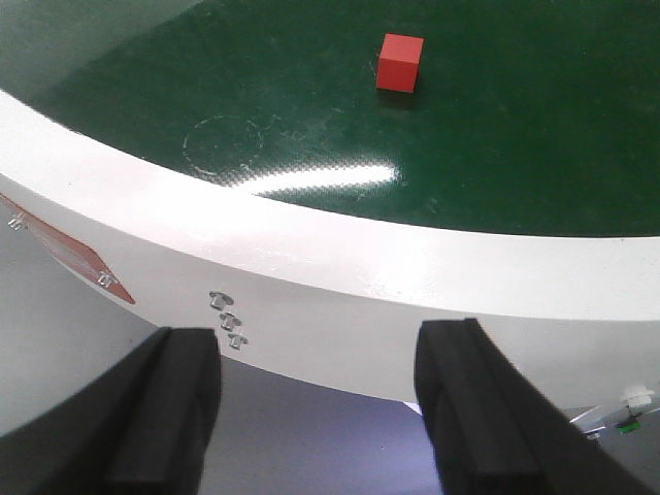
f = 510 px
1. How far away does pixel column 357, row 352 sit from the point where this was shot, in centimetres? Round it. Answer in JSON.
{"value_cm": 40}
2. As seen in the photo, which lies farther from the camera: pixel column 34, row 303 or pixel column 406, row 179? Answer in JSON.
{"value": "pixel column 34, row 303"}
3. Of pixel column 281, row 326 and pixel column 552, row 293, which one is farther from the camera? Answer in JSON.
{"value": "pixel column 281, row 326"}
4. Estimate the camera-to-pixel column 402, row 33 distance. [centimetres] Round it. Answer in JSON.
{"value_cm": 52}
